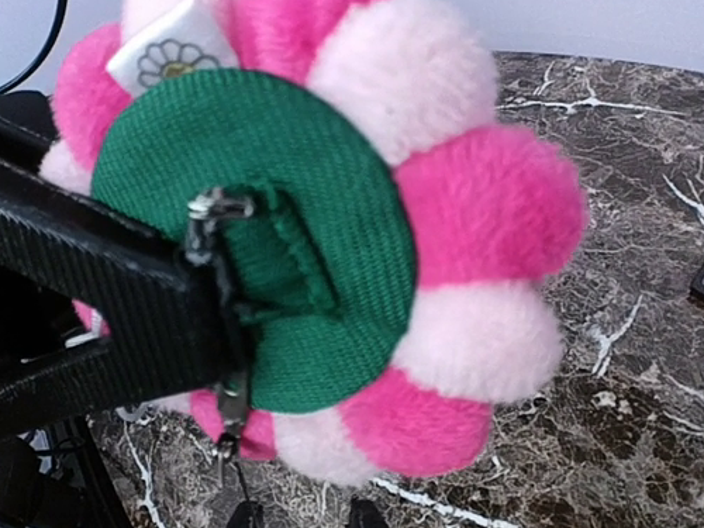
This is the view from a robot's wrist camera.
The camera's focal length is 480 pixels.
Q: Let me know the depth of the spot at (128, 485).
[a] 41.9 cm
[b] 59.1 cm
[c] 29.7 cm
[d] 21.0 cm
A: [a] 41.9 cm
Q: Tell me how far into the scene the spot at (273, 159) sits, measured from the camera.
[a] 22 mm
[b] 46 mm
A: [b] 46 mm
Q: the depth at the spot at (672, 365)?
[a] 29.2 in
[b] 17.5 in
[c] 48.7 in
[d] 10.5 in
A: [d] 10.5 in
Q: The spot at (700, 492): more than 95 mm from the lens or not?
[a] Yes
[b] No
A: [a] Yes
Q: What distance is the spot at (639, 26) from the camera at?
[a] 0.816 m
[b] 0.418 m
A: [b] 0.418 m
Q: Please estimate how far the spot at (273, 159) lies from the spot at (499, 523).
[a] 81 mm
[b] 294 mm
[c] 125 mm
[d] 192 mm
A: [b] 294 mm
